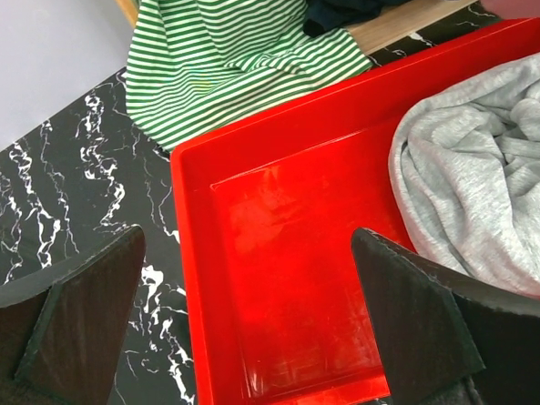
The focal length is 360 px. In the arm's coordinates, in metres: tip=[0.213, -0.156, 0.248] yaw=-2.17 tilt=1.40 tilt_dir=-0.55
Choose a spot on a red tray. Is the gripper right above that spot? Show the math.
Red tray: pixel (276, 188)
Spot straight below the gripper: (322, 327)
Error right in the image ≈ -0.041 m
Error up in the image ≈ 0.163 m
Image right, in the arm's axes = (cos(yaw), sin(yaw)) = (cos(-2.17), sin(-2.17)) = (-0.564, -0.826)
Image up, in the arm's axes = (-sin(yaw), cos(yaw)) = (0.826, -0.564)
Move = error right * image right + error up * image up = -0.041 * (-0.564, -0.826) + 0.163 * (0.826, -0.564) = (0.158, -0.058) m
Target = tip + move = (0.213, -0.156) + (0.158, -0.058) = (0.371, -0.214) m
Length of the move = sqrt(0.158^2 + (-0.058)^2) = 0.168 m
Lined up (within 0.02 m)? 0.168 >= 0.02, so no
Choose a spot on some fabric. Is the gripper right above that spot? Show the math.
Fabric: pixel (468, 159)
Spot straight below the gripper: (322, 327)
Error right in the image ≈ 0.144 m
Error up in the image ≈ 0.113 m
Image right, in the arm's axes = (cos(yaw), sin(yaw)) = (cos(-2.17), sin(-2.17)) = (-0.564, -0.826)
Image up, in the arm's axes = (-sin(yaw), cos(yaw)) = (0.826, -0.564)
Move = error right * image right + error up * image up = 0.144 * (-0.564, -0.826) + 0.113 * (0.826, -0.564) = (0.012, -0.183) m
Target = tip + move = (0.213, -0.156) + (0.012, -0.183) = (0.225, -0.339) m
Length of the move = sqrt(0.012^2 + (-0.183)^2) = 0.183 m
Lined up (within 0.02 m)? 0.183 >= 0.02, so no
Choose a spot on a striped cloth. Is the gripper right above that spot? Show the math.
Striped cloth: pixel (221, 52)
Spot straight below the gripper: (322, 327)
Error right in the image ≈ -0.096 m
Error up in the image ≈ 0.346 m
Image right, in the arm's axes = (cos(yaw), sin(yaw)) = (cos(-2.17), sin(-2.17)) = (-0.564, -0.826)
Image up, in the arm's axes = (-sin(yaw), cos(yaw)) = (0.826, -0.564)
Move = error right * image right + error up * image up = -0.096 * (-0.564, -0.826) + 0.346 * (0.826, -0.564) = (0.340, -0.116) m
Target = tip + move = (0.213, -0.156) + (0.340, -0.116) = (0.553, -0.272) m
Length of the move = sqrt(0.340^2 + (-0.116)^2) = 0.359 m
Lined up (within 0.02 m)? 0.359 >= 0.02, so no
